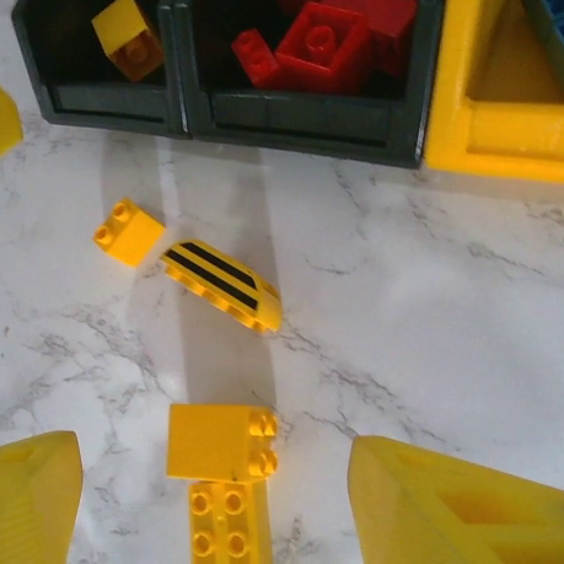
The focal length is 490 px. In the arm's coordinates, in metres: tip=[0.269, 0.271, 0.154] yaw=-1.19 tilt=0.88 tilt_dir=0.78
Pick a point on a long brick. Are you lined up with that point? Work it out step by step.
Long brick: pixel (227, 522)
Going straight down, the gripper lands at: (352, 457)
Offset right in the picture ≈ -0.050 m
Offset up in the picture ≈ -0.026 m
Picture right, in the arm's axes = (cos(yaw), sin(yaw)) = (cos(-1.19), sin(-1.19)) = (0.372, -0.928)
Picture up, in the arm's axes = (-sin(yaw), cos(yaw)) = (0.928, 0.372)
Move = offset right * picture right + offset up * picture up = -0.050 * (0.372, -0.928) + (-0.026) * (0.928, 0.372) = (-0.043, 0.037) m
New position = tip + move = (0.269, 0.271) + (-0.043, 0.037) = (0.226, 0.308) m
Distance to move = sqrt((-0.043)^2 + 0.037^2) = 0.057 m
Lined up (within 0.02 m)? 0.057 >= 0.02, so no
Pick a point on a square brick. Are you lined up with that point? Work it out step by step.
Square brick: pixel (219, 441)
Going straight down, the gripper lands at: (352, 457)
Offset right in the picture ≈ -0.049 m
Offset up in the picture ≈ 0.007 m
Picture right, in the arm's axes = (cos(yaw), sin(yaw)) = (cos(-1.19), sin(-1.19)) = (0.372, -0.928)
Picture up, in the arm's axes = (-sin(yaw), cos(yaw)) = (0.928, 0.372)
Move = offset right * picture right + offset up * picture up = -0.049 * (0.372, -0.928) + 0.007 * (0.928, 0.372) = (-0.012, 0.048) m
New position = tip + move = (0.269, 0.271) + (-0.012, 0.048) = (0.257, 0.319) m
Distance to move = sqrt((-0.012)^2 + 0.048^2) = 0.049 m
Lined up (within 0.02 m)? 0.049 >= 0.02, so no
